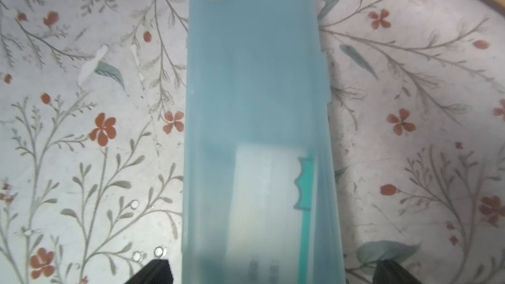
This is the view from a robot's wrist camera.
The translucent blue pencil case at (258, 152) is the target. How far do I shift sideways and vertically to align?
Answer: left 9 millimetres and up 27 millimetres
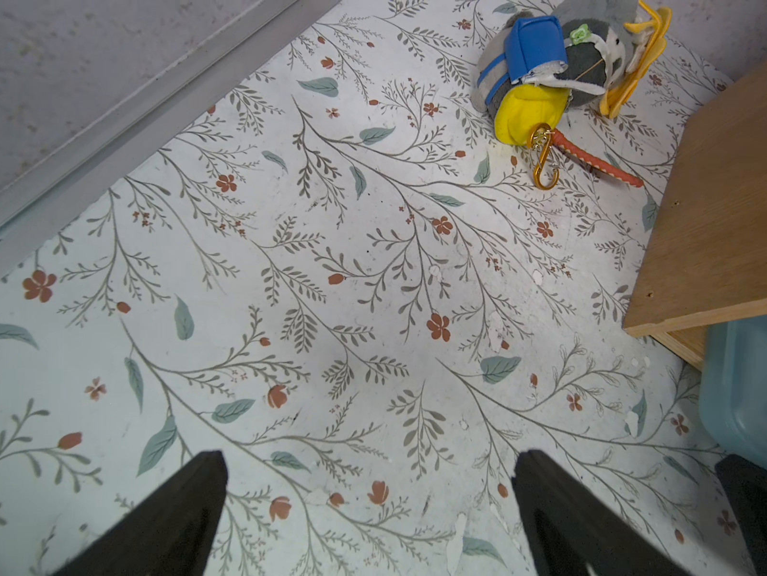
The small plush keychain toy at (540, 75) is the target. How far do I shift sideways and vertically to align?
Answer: right 118 millimetres and up 110 millimetres
